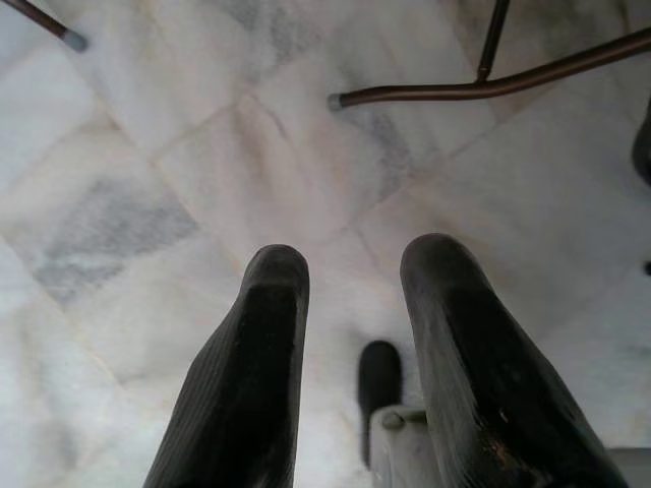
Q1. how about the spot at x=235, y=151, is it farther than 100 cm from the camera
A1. No.

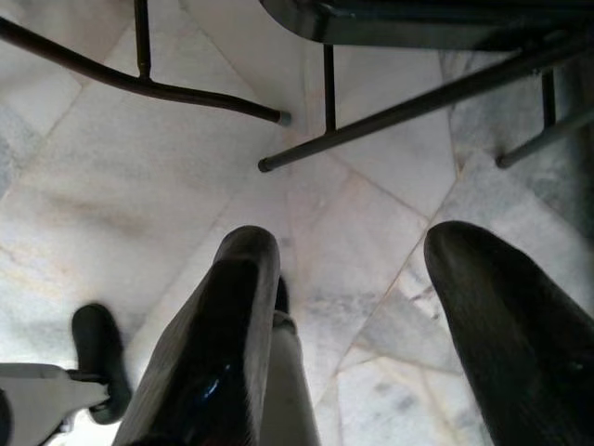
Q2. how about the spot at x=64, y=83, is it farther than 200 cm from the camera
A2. No.

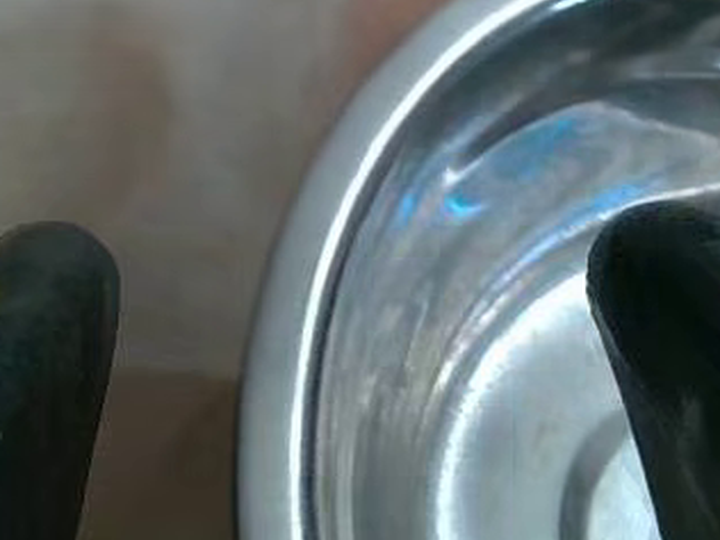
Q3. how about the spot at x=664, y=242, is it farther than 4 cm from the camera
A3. Yes.

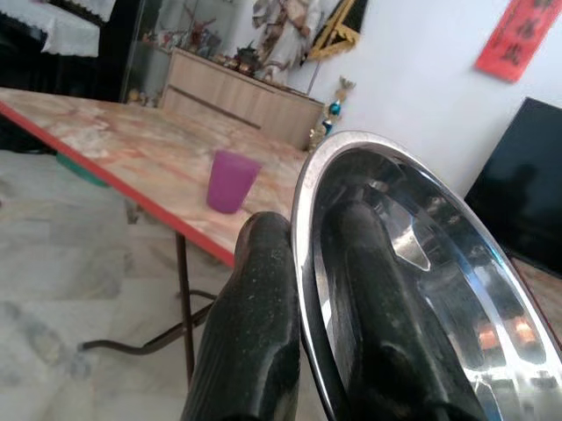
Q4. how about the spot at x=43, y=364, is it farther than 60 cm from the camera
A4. Yes.

